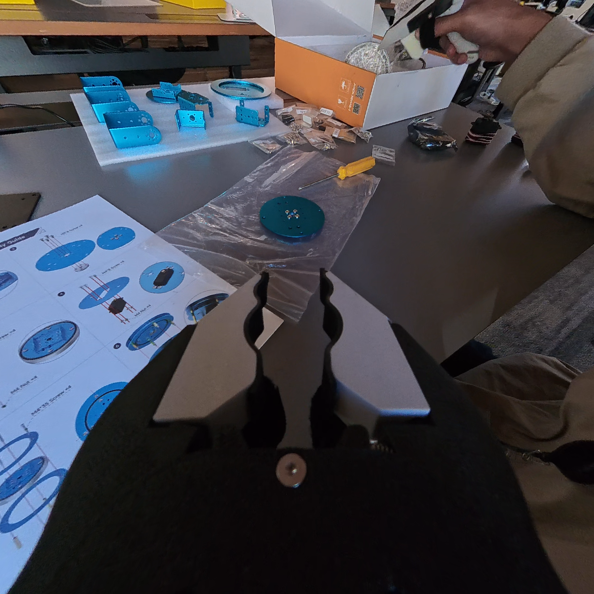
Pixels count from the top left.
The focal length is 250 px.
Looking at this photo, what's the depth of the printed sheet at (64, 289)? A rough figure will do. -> 221 mm
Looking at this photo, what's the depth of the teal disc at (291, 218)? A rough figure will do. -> 303 mm
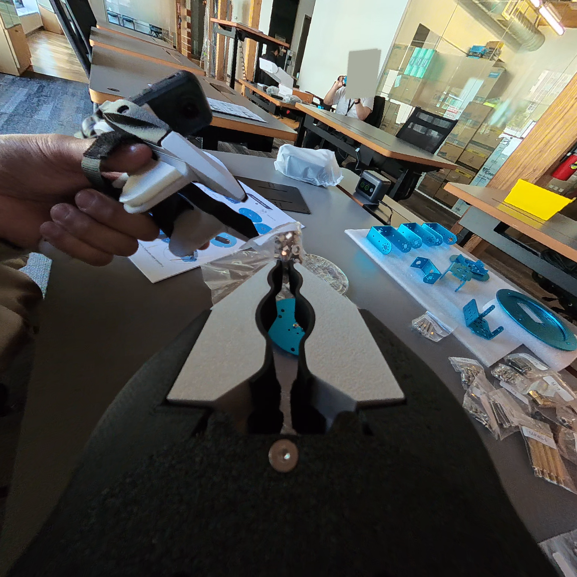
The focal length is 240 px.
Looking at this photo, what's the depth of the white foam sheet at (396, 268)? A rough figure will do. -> 425 mm
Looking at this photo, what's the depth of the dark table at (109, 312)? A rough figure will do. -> 228 mm
